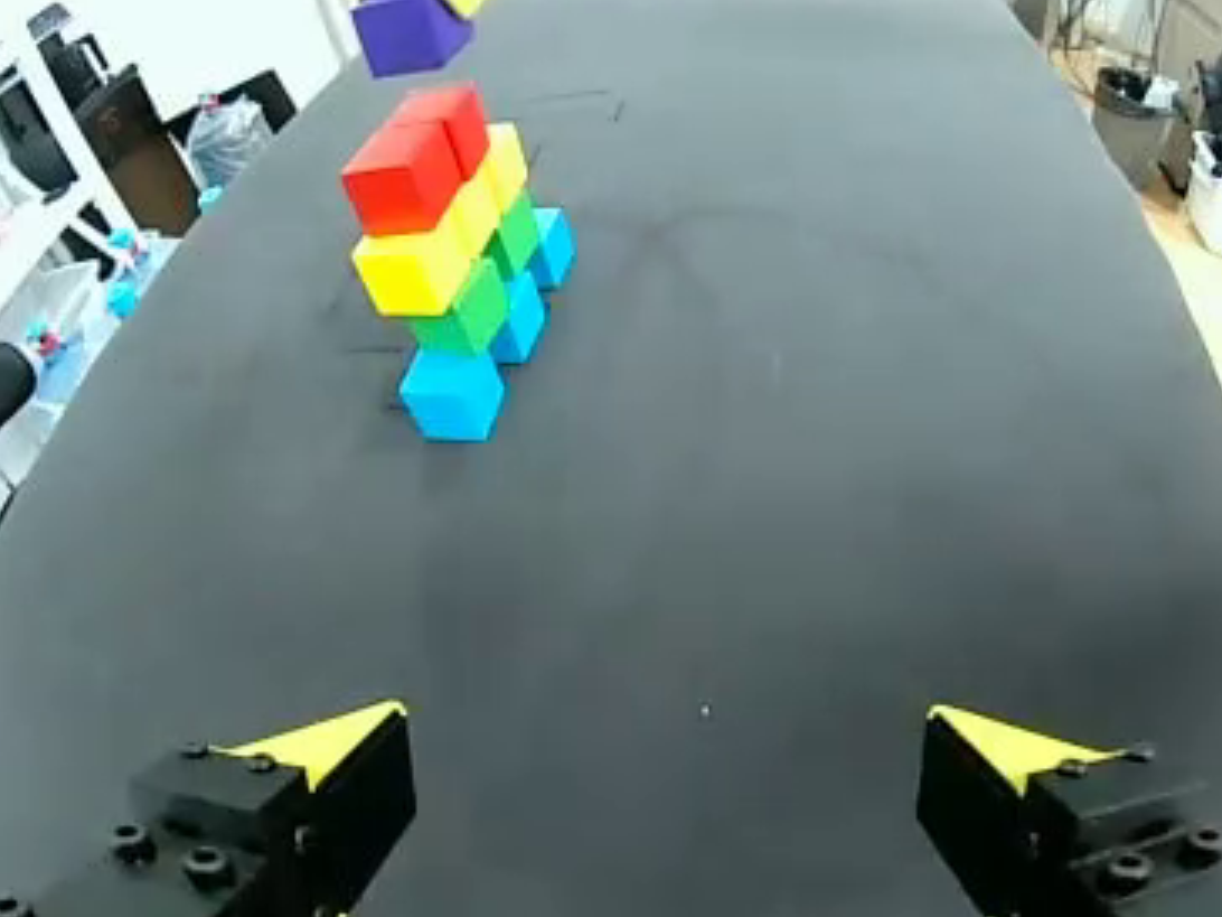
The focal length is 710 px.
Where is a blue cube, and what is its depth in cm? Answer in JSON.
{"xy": [448, 391], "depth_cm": 27.0}
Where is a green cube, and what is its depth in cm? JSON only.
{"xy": [471, 324], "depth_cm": 26.9}
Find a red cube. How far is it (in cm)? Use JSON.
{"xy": [404, 176], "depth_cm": 21.7}
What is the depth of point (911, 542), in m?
0.243
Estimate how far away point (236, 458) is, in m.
0.307
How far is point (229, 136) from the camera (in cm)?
162.6
